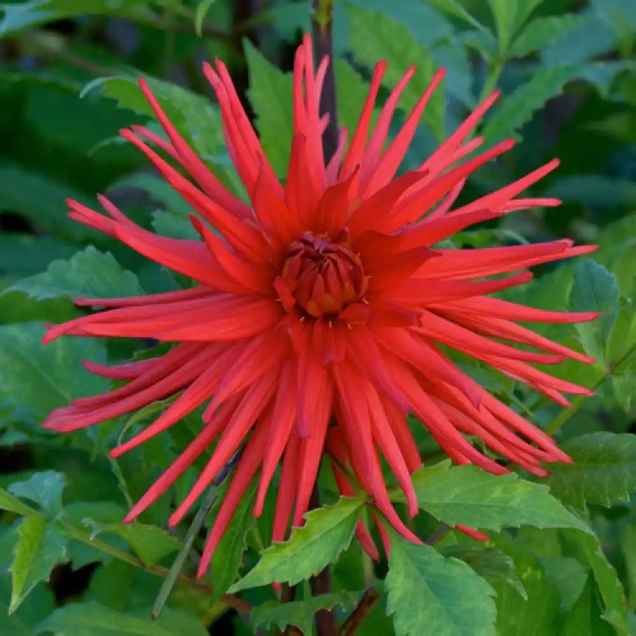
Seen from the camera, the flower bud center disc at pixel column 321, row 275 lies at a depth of 306 millimeters.
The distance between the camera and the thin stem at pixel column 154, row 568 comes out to 357 millimeters.
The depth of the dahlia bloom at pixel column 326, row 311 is 312 millimeters.
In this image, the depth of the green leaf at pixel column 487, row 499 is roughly 314 millimeters.
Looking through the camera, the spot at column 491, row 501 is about 314 millimeters away.
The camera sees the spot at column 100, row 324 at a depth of 301 millimeters.
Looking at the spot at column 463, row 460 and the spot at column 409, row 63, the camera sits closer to the spot at column 463, row 460.
